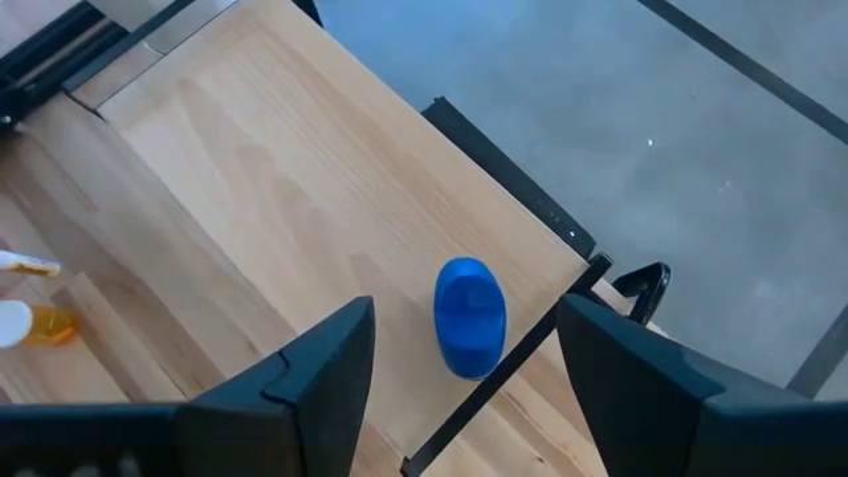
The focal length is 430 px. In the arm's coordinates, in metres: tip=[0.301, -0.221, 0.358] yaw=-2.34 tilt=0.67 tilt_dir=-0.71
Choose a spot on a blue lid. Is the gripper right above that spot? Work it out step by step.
Blue lid: pixel (469, 305)
Where the gripper would land: (461, 345)
Error right in the image ≈ 0.005 m
Error up in the image ≈ 0.021 m
Image right, in the arm's axes = (cos(yaw), sin(yaw)) = (cos(-2.34), sin(-2.34)) = (-0.696, -0.718)
Image up, in the arm's axes = (-sin(yaw), cos(yaw)) = (0.718, -0.696)
Move = error right × image right + error up × image up = 0.005 × (-0.696, -0.718) + 0.021 × (0.718, -0.696) = (0.012, -0.018) m
Goal = tip + move = (0.301, -0.221) + (0.012, -0.018) = (0.313, -0.239) m
Length of the move = √(0.012² + (-0.018)²) = 0.022 m
Lined up (within 0.02 m)? 0.022 ≥ 0.02, so no
